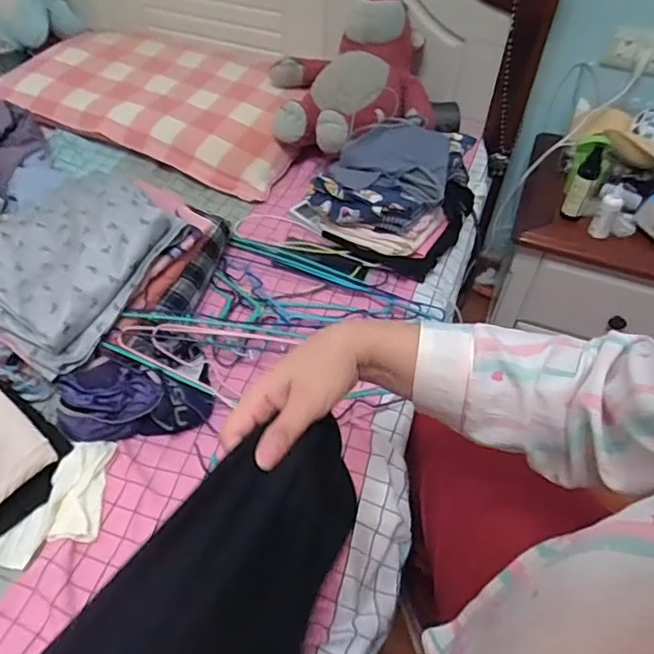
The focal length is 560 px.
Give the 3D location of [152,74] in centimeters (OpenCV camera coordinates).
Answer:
(-38.3, -55.5, 120.4)

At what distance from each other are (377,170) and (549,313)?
522 mm

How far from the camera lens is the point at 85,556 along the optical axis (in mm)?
632

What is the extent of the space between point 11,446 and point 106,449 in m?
0.106

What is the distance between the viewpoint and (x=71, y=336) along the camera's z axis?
0.722 metres

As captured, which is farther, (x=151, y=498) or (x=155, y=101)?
(x=155, y=101)

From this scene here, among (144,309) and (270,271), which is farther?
(270,271)

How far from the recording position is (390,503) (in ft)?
2.293

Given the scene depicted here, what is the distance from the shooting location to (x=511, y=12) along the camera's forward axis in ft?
3.411

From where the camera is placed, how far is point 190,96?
1174 mm

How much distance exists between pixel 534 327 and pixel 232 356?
0.693m

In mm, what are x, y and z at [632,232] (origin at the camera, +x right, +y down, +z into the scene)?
(554, -173, 997)

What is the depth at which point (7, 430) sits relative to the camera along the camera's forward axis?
0.662 m

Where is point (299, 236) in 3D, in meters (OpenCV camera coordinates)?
(-0.049, -0.164, 0.997)

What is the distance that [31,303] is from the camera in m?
0.734

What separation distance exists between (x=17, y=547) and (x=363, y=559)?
0.390 metres

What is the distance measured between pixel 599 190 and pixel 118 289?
886 mm

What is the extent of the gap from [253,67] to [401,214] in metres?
0.631

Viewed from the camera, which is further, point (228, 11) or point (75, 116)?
point (228, 11)

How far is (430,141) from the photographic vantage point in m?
0.905

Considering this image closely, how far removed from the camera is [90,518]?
25.90 inches

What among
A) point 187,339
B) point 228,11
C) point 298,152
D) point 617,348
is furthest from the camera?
point 228,11

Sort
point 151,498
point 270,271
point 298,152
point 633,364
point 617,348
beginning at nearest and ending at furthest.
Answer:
point 633,364 < point 617,348 < point 151,498 < point 270,271 < point 298,152
